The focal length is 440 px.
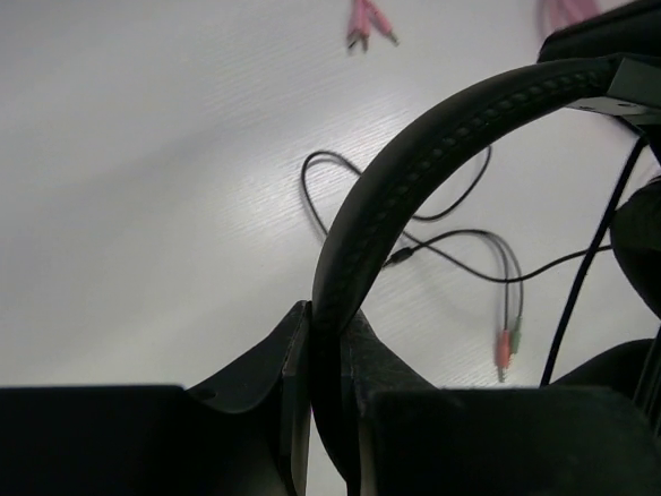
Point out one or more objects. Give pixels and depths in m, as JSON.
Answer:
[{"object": "large round earcup", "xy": [659, 228], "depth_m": 0.135}, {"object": "padded headband", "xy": [432, 154], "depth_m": 0.102}]

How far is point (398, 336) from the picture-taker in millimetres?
380

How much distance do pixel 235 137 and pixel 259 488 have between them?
0.359 m

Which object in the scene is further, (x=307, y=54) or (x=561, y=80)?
(x=307, y=54)

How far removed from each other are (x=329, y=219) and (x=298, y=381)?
0.307 metres

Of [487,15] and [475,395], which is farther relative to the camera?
[487,15]

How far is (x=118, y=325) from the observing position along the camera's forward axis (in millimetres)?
349

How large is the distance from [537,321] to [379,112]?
24.2cm

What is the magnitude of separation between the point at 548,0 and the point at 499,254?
28.3cm

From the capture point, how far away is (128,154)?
37.3 cm

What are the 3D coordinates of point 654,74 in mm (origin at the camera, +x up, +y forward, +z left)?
(41, 102, -76)

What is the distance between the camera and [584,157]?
438mm

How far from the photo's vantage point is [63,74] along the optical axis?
0.377 metres

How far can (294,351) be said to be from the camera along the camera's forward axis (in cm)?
9.7

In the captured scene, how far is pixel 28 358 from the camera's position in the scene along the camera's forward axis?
1.103ft

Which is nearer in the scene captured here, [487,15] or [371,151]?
[371,151]

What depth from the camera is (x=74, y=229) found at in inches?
14.05

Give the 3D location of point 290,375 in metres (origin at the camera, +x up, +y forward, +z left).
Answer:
(-0.024, 0.084, 0.008)
